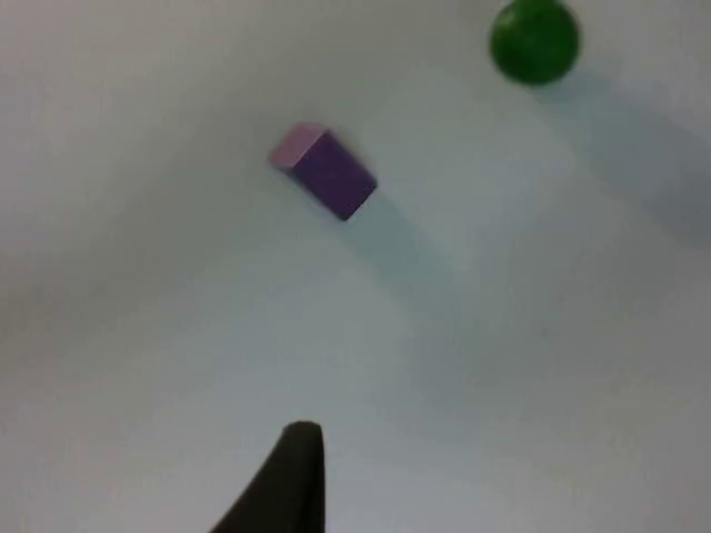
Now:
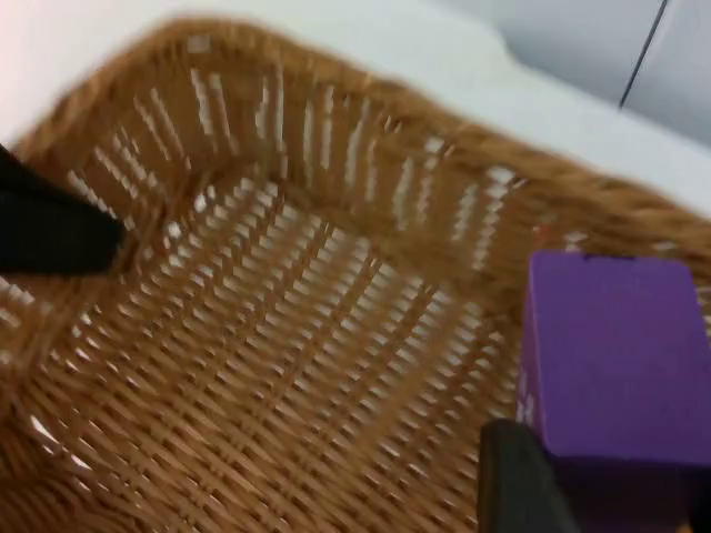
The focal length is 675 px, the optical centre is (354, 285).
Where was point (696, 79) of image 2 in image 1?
out of view
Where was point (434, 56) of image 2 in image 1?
out of view
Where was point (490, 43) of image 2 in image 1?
out of view
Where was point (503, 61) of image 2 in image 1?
out of view
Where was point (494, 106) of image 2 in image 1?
out of view
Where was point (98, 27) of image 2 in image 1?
out of view
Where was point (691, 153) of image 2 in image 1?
out of view
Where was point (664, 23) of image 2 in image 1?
out of view
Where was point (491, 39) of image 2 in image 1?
out of view
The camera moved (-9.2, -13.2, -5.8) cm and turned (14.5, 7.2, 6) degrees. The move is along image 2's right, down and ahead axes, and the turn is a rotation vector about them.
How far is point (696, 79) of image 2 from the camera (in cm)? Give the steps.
In image 1: out of view, so can't triangulate
Estimated depth ≈ 55.6 cm
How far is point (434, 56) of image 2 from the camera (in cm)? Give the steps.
In image 1: out of view, so can't triangulate
Estimated depth ≈ 63.8 cm
